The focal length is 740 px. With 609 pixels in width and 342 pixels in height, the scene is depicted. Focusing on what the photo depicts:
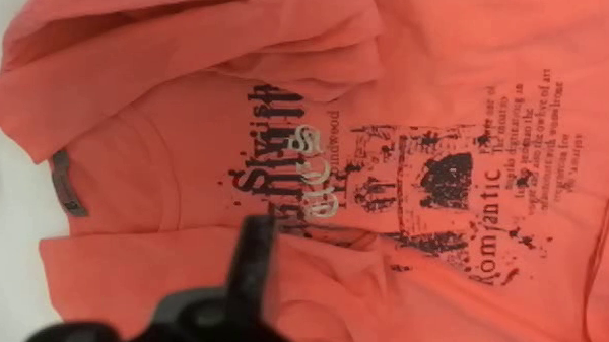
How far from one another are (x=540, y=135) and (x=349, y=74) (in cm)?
14.1

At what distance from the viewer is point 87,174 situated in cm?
57.8

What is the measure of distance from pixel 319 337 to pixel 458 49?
25.4cm

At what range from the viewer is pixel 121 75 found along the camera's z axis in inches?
20.32

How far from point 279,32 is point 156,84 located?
109mm

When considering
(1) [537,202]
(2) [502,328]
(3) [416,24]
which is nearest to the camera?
(3) [416,24]

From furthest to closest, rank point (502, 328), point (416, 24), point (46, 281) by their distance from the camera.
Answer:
point (46, 281) > point (502, 328) > point (416, 24)

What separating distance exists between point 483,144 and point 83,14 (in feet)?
0.923

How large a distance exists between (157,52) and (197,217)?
0.145 meters

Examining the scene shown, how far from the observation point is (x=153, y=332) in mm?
121

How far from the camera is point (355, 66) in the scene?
48.3 cm

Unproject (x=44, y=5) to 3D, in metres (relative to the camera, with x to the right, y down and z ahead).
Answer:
(-0.167, -0.107, 0.482)

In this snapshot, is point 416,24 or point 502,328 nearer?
point 416,24

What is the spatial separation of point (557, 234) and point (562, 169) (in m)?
0.055

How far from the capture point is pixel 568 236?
54.3cm

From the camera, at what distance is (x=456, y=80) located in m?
0.497

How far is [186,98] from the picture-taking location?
0.537 meters

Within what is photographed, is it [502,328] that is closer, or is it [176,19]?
[176,19]

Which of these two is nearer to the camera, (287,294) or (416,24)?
(416,24)

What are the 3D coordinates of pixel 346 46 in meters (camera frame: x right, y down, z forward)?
(0.027, -0.080, 0.470)

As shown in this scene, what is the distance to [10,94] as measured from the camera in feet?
1.744

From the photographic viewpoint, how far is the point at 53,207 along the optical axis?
0.603m

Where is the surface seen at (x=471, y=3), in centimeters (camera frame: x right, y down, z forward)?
(10.7, -10.7, 46.9)
